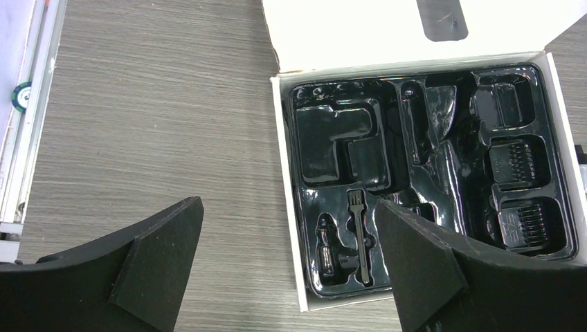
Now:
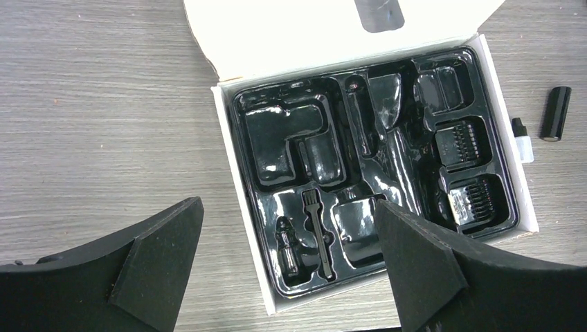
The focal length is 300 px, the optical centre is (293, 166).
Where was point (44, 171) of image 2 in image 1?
[100, 144]
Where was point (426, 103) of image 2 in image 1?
[481, 118]
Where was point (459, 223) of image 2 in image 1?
[508, 245]
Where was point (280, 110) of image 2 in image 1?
[330, 110]
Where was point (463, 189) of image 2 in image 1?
[515, 210]
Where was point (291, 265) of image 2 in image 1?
[327, 266]
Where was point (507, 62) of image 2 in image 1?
[570, 87]
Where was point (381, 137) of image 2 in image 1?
[433, 146]
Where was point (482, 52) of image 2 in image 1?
[548, 71]
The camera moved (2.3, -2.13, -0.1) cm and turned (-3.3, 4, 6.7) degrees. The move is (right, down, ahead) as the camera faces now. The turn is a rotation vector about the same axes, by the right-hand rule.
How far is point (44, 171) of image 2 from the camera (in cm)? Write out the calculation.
Same point in image 1: (100, 144)
Lens distortion: small
Without the rotation = (100, 144) rotated by (3.3, -4, -6.7) degrees = (66, 150)
Parallax in x = 66 - 44 = 22 px
Pixels from centre = 66 - 293 = -227 px
Depth = (focal length × move right - pixels from centre × move ahead) / parallax = (300 × 2.3 - (-227) × (-0.1)) / 22 = (690 - 22.7) / 22 = 667.3 / 22 = 30.3 cm
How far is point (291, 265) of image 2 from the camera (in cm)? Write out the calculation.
Same point in image 1: (327, 266)
Lens distortion: small
Without the rotation = (327, 266) rotated by (3.3, -4, -6.7) degrees = (316, 243)
Parallax in x = 316 - 291 = 25 px
Pixels from centre = 316 - 293 = 23 px
Depth = (focal length × move right - pixels from centre × move ahead) / parallax = (300 × 2.3 - 23 × (-0.1)) / 25 = (690 - (-2.3)) / 25 = 692.3 / 25 = 27.7 cm
